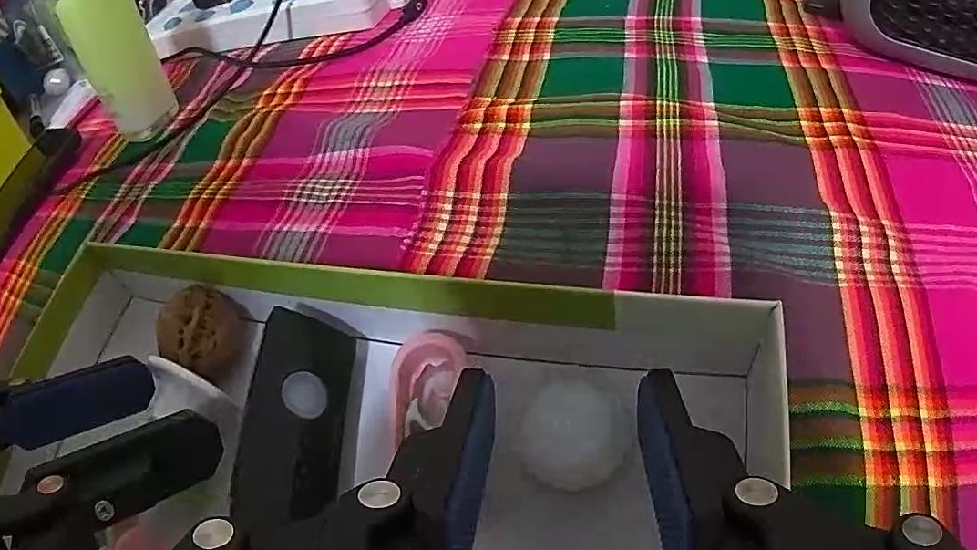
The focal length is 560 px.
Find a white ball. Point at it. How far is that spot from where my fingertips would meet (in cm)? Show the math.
Where the fingertips would meet: pixel (565, 400), depth ~ 12.9 cm
White ball: pixel (571, 435), depth ~ 12.1 cm
Ahead = object depth - fingertip depth = 12.1 - 12.9 = -0.8 cm
Right of the fingertips ~ 0.1 cm
Down from the fingertips ~ 0.6 cm
Straight-line distance = sqrt(ahead**2 + right**2 + down**2) = sqrt((-0.8)**2 + 0.1**2 + 0.6**2) = 1.0 cm
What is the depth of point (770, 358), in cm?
11.6
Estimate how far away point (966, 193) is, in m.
0.177
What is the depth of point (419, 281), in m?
0.134
